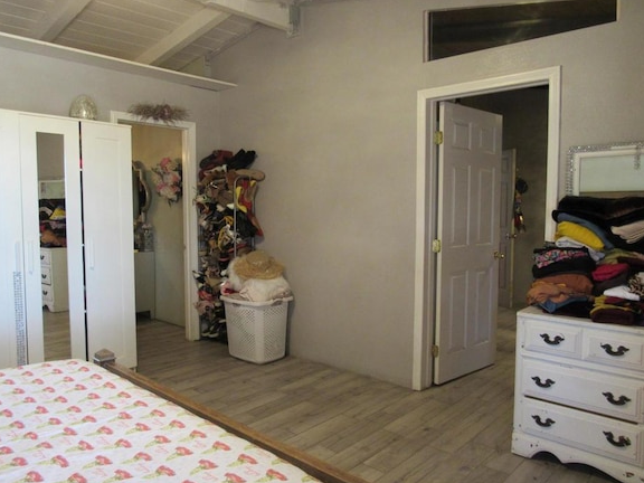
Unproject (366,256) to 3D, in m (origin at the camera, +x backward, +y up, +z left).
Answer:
(-3.79, -0.12, -0.35)

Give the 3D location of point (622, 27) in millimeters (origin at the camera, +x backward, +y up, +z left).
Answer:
(-2550, 1122, -1574)

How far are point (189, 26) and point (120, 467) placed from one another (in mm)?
3947

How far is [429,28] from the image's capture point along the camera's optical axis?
3381 millimetres

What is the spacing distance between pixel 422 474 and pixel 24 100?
372 cm

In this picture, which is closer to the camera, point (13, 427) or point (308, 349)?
point (13, 427)

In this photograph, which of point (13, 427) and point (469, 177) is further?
point (469, 177)

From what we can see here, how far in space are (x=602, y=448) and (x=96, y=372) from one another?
234cm

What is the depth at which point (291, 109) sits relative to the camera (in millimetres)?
4230

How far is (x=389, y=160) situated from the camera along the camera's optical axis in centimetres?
360

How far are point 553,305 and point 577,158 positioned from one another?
856mm

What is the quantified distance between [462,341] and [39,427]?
9.91 ft

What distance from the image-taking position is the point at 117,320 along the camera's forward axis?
3.79m

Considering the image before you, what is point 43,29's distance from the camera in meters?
3.88

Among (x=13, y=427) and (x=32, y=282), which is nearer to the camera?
(x=13, y=427)

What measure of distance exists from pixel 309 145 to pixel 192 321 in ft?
7.03

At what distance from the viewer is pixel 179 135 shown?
5182 mm

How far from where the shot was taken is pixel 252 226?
4473 millimetres

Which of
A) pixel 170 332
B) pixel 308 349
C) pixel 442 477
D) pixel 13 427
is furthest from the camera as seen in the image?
pixel 170 332

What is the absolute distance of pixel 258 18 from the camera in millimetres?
3874

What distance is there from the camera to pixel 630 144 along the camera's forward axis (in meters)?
2.51

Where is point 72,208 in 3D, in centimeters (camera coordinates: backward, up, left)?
(-348, 24, 181)

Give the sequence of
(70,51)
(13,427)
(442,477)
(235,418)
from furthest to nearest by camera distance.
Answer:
(70,51)
(235,418)
(442,477)
(13,427)
